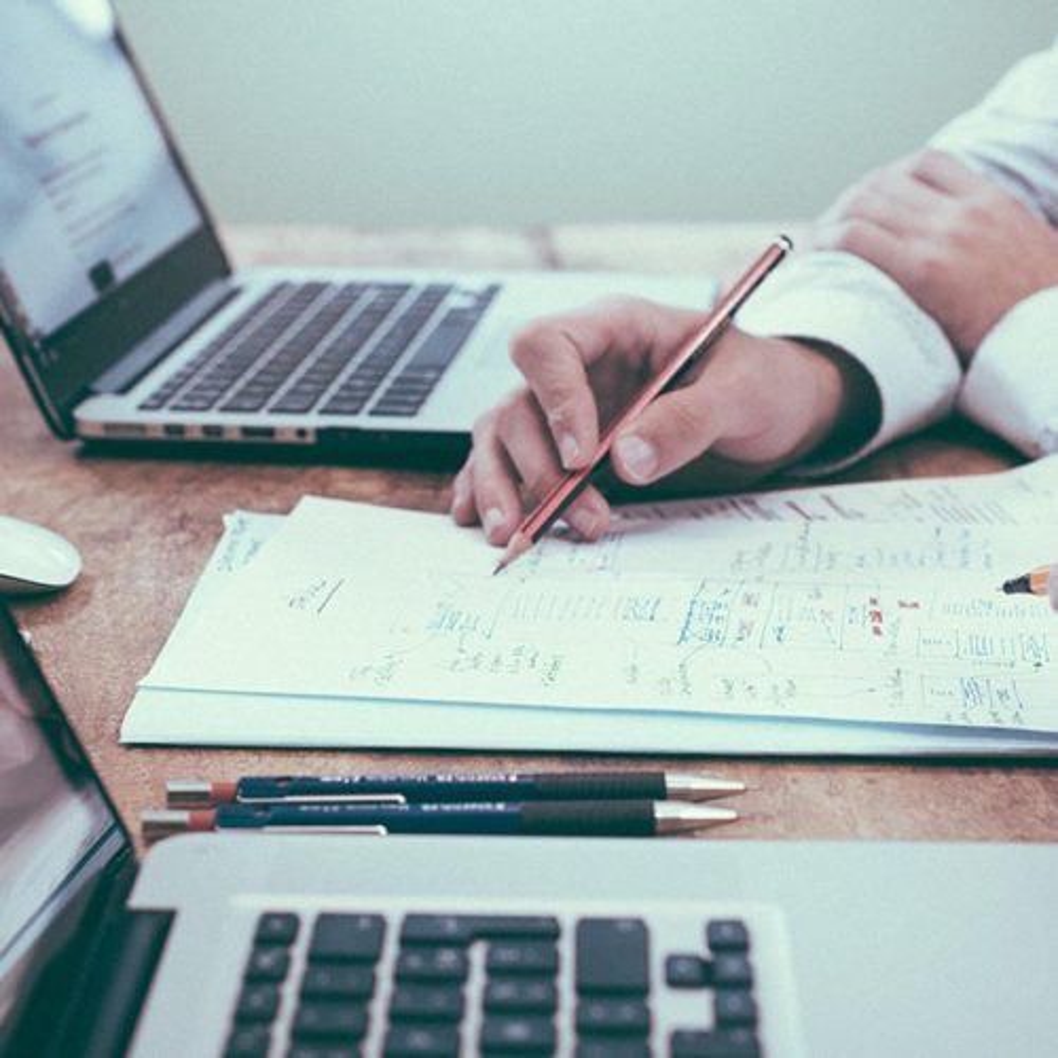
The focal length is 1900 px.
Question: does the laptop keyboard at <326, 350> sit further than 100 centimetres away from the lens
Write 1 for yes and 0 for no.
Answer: 0

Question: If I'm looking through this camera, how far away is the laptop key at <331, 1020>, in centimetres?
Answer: 41.1

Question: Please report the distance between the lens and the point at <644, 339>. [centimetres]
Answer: 65.0

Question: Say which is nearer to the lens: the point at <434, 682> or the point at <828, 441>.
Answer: point at <434, 682>

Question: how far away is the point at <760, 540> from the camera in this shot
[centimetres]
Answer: 58.6

